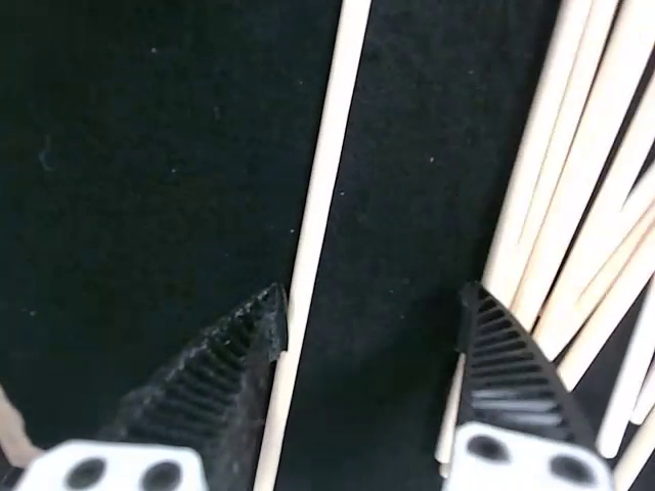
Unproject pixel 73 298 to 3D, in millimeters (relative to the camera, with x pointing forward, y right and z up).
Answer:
(118, -63, -15)

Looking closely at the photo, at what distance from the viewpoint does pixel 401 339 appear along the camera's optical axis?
0.129 m

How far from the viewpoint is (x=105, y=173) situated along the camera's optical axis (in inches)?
4.32

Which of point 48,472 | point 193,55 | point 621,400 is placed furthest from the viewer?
point 621,400

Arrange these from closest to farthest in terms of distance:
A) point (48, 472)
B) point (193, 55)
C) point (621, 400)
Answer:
point (48, 472) → point (193, 55) → point (621, 400)

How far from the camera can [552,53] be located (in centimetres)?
10.7

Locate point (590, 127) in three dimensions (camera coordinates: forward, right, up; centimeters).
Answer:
(11.3, 6.5, 2.7)

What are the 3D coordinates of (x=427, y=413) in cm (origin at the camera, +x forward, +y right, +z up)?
(13.7, 3.1, -5.2)

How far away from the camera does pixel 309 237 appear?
118mm

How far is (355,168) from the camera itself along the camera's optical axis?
4.44 inches

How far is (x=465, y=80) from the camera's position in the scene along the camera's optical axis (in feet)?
0.355

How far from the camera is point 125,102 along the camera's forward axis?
105 millimetres

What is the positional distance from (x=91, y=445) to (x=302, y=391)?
2.58 inches

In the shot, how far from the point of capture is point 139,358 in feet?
0.409

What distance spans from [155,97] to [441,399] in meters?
0.112

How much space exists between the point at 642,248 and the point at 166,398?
0.122 m

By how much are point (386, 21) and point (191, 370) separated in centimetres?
8.6

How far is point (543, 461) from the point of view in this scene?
0.232ft

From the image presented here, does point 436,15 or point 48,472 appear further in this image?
point 436,15

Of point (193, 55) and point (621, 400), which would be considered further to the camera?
point (621, 400)

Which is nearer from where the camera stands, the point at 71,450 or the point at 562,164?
the point at 71,450

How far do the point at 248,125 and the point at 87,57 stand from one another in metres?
0.037

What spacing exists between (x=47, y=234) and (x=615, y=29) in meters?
0.142
